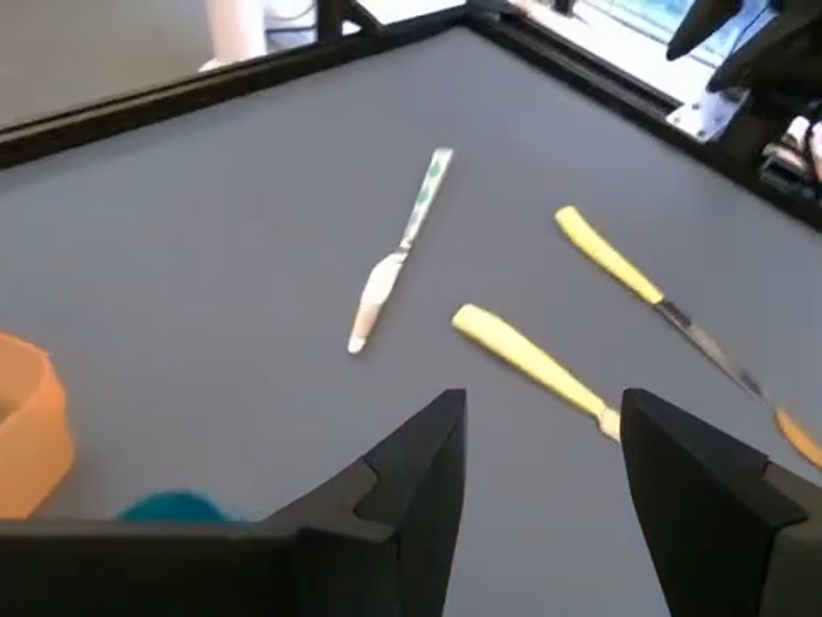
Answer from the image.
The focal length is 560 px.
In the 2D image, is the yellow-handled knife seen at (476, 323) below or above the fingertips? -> Above
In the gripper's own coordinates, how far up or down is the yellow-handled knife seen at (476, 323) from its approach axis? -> 7.3 centimeters down
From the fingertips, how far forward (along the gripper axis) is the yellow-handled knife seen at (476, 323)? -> 24.1 centimeters
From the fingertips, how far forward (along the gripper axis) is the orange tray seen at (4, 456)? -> 7.9 centimeters
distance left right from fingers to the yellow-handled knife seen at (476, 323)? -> 2.0 centimeters to the left
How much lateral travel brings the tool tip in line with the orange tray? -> 19.5 centimeters to the left
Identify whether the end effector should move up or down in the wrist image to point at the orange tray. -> Down
